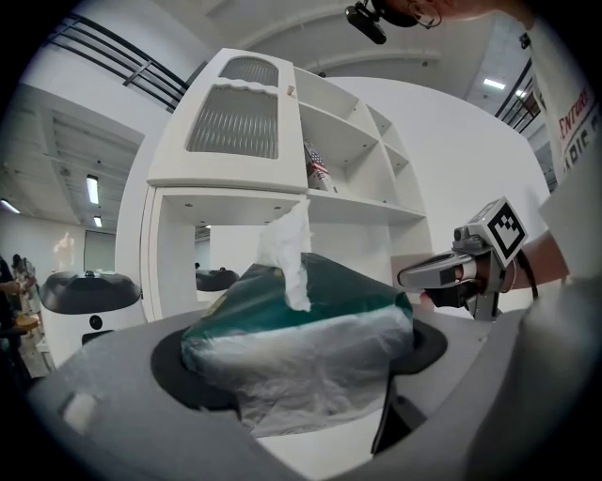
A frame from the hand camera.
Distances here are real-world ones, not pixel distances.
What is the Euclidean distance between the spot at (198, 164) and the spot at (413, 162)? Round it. Around 98 centimeters.
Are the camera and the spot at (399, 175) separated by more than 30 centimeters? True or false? True
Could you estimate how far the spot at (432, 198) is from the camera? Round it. Depth: 58 centimeters.
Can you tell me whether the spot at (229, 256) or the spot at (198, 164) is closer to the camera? That would be the spot at (198, 164).
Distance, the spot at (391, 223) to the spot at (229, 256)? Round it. My estimate is 141 centimeters.
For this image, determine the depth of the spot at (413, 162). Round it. Somewhere near 64 centimeters.
